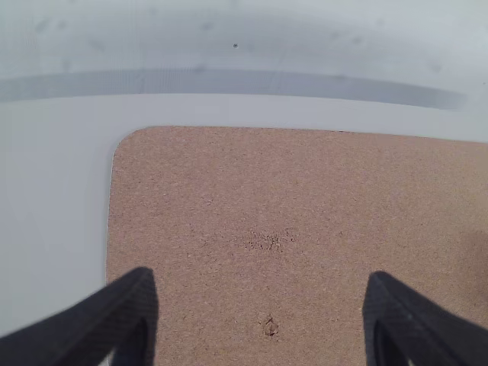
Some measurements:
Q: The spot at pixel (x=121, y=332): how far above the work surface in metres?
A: 0.211 metres
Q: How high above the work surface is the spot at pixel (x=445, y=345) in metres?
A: 0.238 metres
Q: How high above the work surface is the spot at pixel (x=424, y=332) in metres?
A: 0.232 metres
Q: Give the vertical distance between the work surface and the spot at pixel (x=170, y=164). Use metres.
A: 0.000 metres
